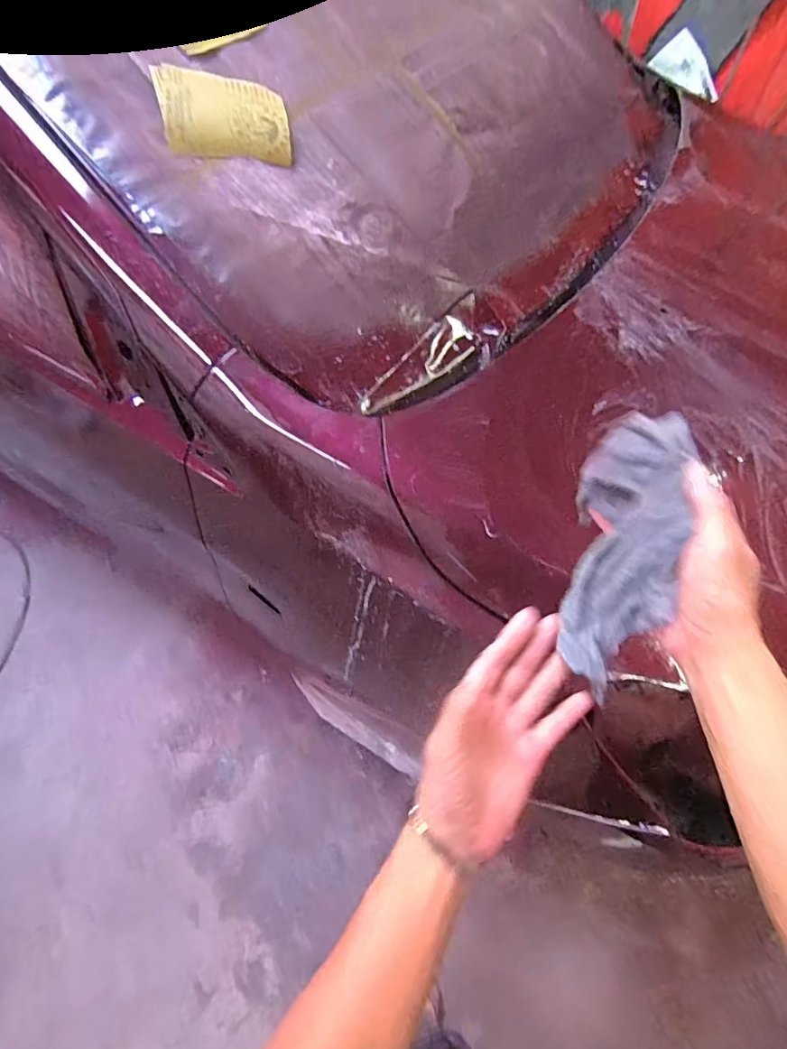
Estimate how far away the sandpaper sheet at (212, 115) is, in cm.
57.9
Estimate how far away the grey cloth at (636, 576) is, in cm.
42.4
